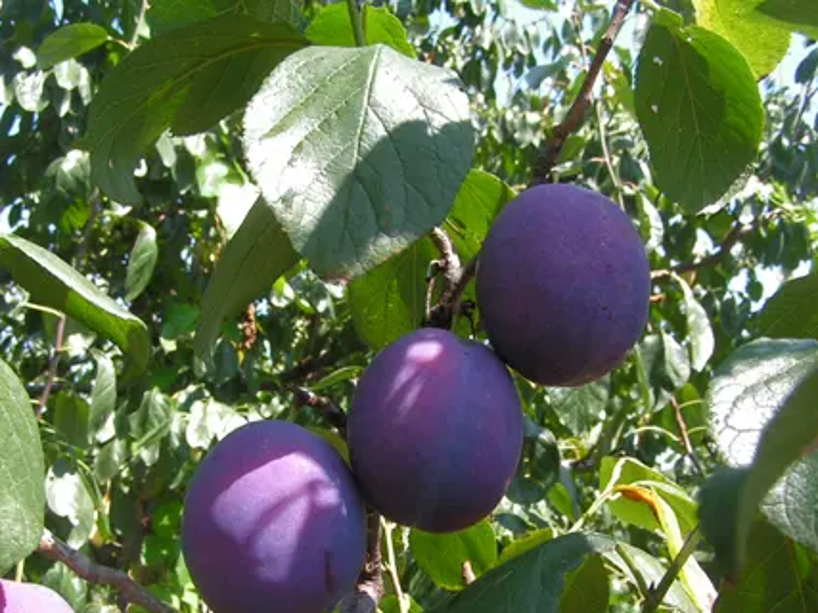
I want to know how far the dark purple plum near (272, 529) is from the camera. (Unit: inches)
The camera is 16.3 in from the dark purple plum near (272, 529).
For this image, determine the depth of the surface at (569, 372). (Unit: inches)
It's 16.9 in away.
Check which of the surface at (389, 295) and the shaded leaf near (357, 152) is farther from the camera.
I'd go with the surface at (389, 295).
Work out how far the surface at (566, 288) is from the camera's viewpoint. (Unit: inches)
The camera is 16.5 in from the surface at (566, 288).
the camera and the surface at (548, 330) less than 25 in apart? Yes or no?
yes
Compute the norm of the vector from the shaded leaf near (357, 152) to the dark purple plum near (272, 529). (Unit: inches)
I get 3.5 in.
